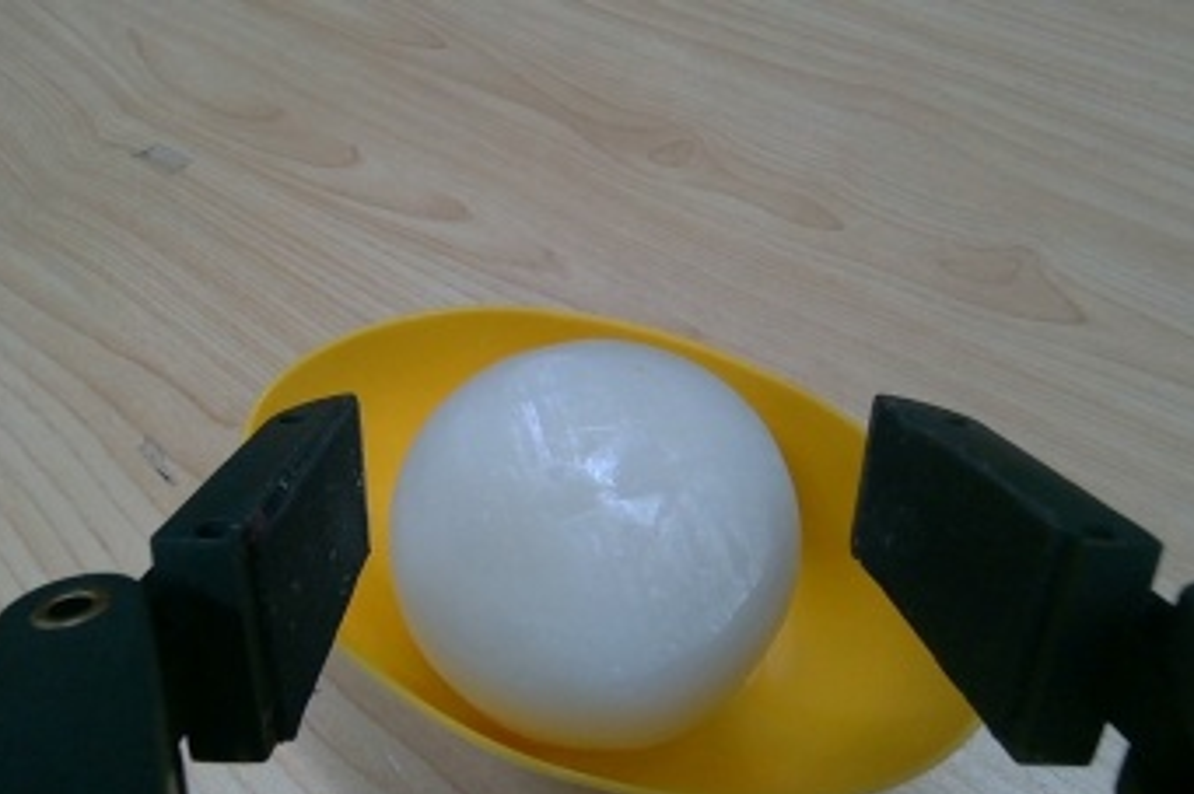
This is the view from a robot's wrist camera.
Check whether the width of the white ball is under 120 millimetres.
yes
